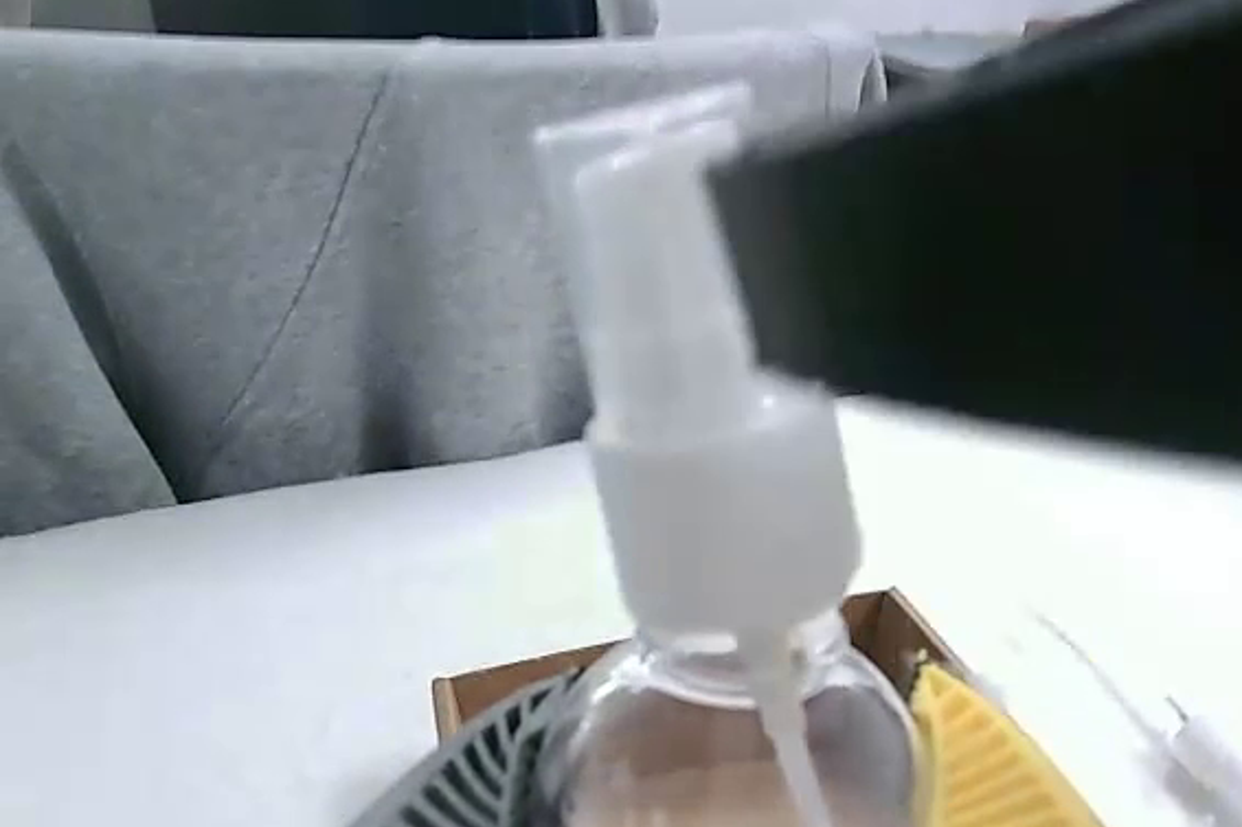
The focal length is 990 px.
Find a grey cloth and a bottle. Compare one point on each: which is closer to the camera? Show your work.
Grey cloth: at (279, 262), depth ≈ 43.3 cm
Bottle: at (725, 810), depth ≈ 9.6 cm
Comparison: 9.6 < 43.3
Answer: bottle
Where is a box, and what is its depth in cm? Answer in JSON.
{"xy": [889, 630], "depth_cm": 32.2}
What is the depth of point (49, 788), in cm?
32.8
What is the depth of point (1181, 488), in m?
0.49
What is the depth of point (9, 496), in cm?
44.4
